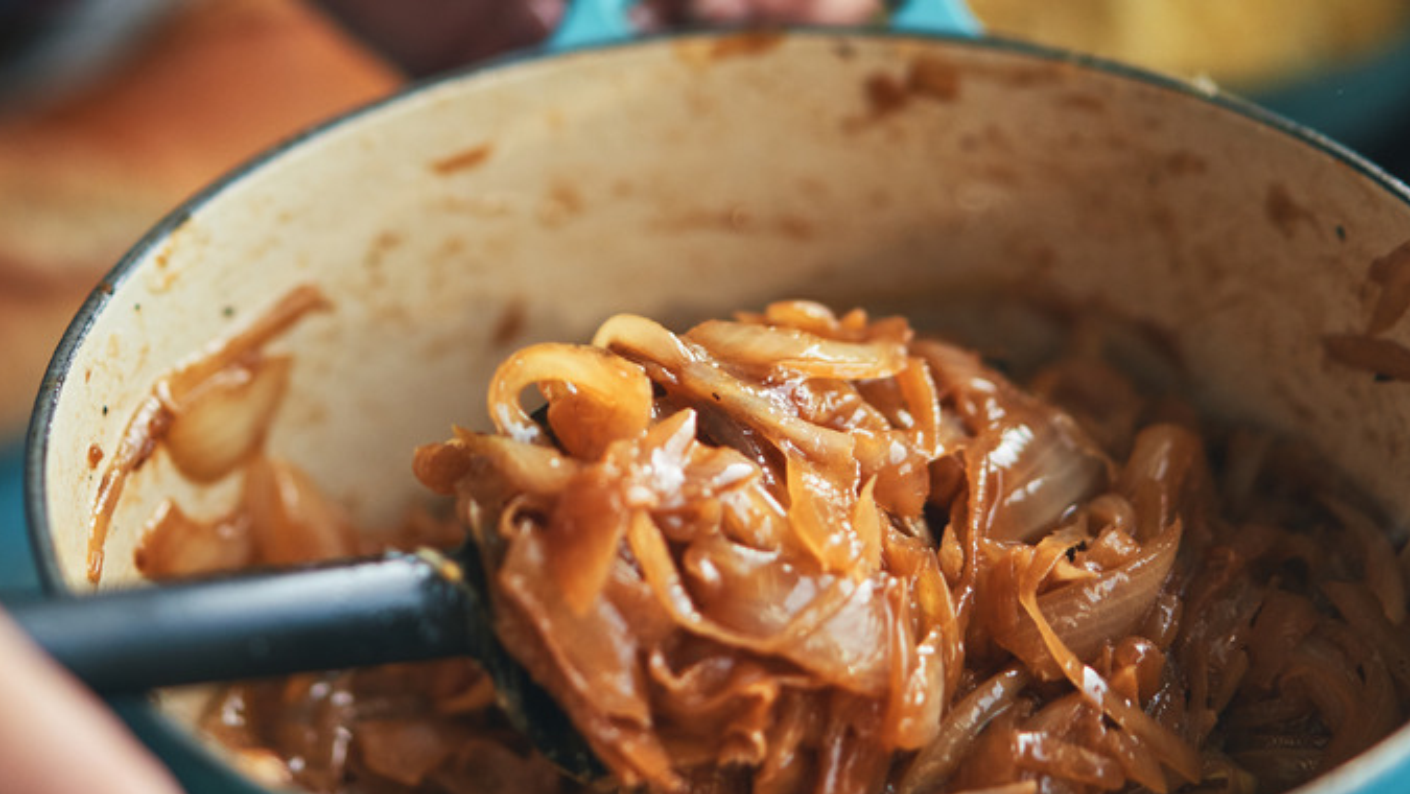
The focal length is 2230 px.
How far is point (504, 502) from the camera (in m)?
0.345
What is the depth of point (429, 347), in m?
0.441
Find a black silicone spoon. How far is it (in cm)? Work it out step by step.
Pixel: (299, 634)
Edges: (11, 609), (567, 717)
Size in the image = √((567 − 11)² + (717 − 609)²) = 566 px
Physical size ≈ 8.0 cm
Distance = focal length × physical size / size in the image = 2230 × 8.0 / 566 = 31.5 cm
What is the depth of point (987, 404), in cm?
39.6
